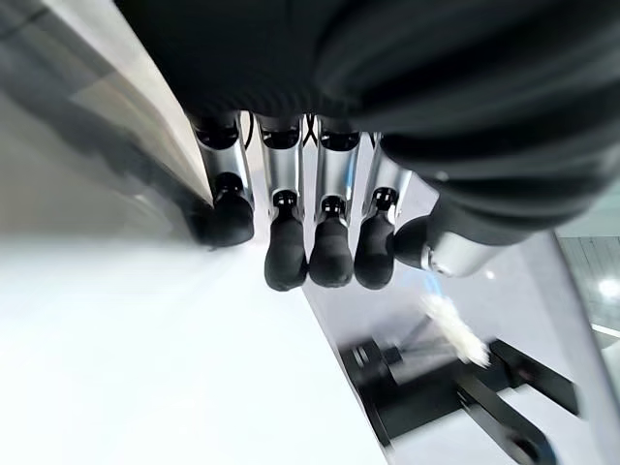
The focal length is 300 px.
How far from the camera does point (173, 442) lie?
5.9 cm

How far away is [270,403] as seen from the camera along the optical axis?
0.340 ft

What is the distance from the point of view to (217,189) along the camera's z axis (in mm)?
125

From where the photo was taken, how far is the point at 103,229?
0.220ft

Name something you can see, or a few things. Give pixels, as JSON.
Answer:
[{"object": "blurred brush", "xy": [450, 329]}]

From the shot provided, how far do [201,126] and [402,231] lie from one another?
0.279 feet

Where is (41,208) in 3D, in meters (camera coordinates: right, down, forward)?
(-0.059, -0.009, 0.064)

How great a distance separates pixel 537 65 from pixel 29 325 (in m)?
0.07

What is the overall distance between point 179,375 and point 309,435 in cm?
8.6

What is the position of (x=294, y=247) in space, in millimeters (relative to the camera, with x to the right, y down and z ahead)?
(-10, -1, 133)

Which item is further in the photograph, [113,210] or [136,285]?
[113,210]

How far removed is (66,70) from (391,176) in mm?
109

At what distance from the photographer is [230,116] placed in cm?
9.7

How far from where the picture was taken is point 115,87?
10.1cm

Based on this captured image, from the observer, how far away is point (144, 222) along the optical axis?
92mm

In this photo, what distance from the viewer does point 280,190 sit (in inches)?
5.61

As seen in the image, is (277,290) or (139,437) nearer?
(139,437)

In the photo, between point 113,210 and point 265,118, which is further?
point 265,118
